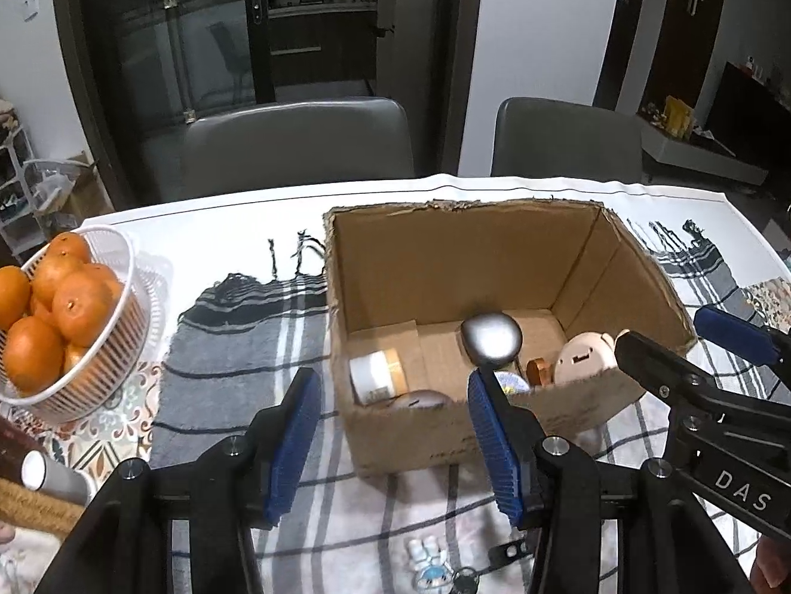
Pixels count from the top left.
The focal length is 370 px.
[request] How far would I have to move to get from the cardboard box located at 410,272 to the silver mouse located at 489,337 in a straight line in inches? Just the number.
[reply] 3.8
[request] How broad is the silver mouse located at 489,337 in inches? Just the number.
[reply] 2.2
[request] Please report the distance between the lens and the cardboard box located at 410,272. I need it in inches. Just the number.
[reply] 11.7
[request] Let me know the depth of the silver mouse located at 489,337. I need it in inches. Just the number.
[reply] 12.7
